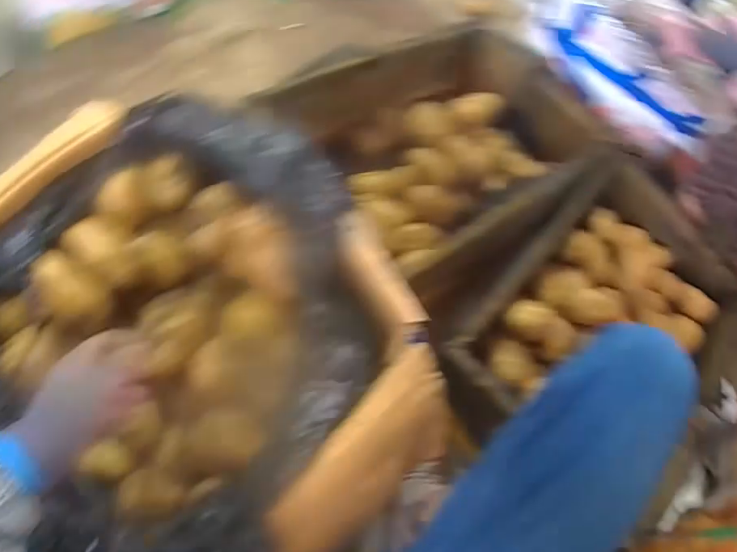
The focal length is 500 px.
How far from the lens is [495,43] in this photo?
1.03 metres

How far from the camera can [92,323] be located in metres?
0.48

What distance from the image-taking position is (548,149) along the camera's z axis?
106.0 cm

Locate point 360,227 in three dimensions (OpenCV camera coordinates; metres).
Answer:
(-0.008, -0.051, 0.522)

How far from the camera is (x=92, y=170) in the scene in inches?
20.35

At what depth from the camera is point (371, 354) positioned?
1.533ft

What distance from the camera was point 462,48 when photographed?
1.05m

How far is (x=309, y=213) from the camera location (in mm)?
542

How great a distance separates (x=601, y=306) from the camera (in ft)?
2.73

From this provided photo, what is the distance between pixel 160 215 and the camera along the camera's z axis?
0.59 metres
